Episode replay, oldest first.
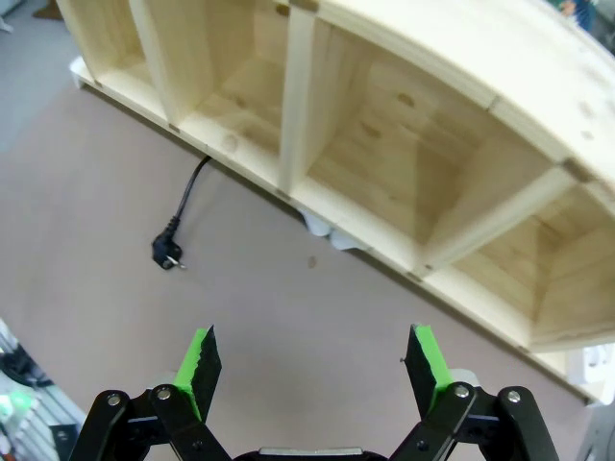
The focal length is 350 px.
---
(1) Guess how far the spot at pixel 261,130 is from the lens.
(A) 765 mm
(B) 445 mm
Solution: B
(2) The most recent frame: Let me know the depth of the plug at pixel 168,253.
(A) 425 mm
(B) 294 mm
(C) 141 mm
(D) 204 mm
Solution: A
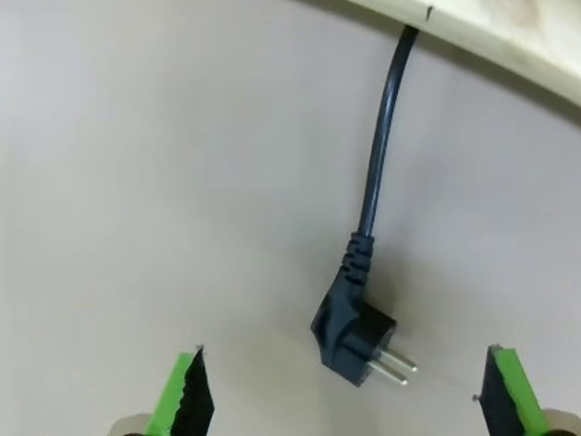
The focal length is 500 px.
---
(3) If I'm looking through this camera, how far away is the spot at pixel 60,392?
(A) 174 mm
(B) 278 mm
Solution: B
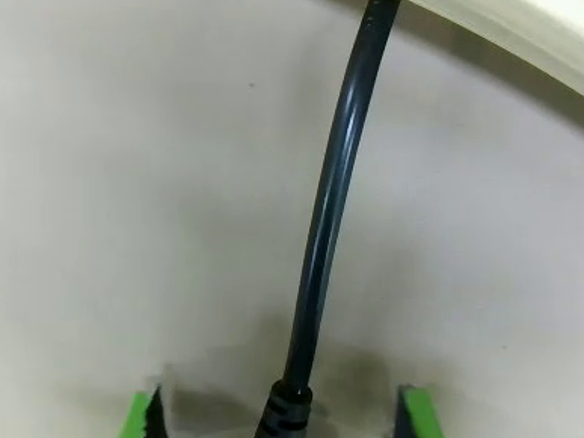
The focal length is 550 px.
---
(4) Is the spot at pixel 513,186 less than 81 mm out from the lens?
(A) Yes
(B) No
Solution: B
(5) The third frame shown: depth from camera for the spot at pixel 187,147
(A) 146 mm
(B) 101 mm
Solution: A
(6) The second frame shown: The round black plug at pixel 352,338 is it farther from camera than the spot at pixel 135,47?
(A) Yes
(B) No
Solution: B
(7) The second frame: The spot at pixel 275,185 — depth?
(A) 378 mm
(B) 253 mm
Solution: B
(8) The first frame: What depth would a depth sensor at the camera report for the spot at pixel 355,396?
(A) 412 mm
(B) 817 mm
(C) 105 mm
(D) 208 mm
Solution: A
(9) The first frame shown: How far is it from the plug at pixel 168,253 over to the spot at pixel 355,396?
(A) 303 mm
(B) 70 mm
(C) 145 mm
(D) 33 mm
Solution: A
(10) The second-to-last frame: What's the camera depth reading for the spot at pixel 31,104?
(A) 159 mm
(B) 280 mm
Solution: B
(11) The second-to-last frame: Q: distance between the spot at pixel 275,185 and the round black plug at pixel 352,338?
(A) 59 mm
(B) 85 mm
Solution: B
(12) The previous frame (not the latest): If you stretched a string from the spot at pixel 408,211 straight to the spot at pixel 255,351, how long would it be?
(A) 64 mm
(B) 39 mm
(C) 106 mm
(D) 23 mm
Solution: C
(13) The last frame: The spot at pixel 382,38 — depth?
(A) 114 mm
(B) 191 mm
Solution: A
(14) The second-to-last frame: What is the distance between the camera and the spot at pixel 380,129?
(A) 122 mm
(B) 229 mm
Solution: B
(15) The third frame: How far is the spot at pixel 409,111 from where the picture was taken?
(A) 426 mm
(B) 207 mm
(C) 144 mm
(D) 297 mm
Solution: C
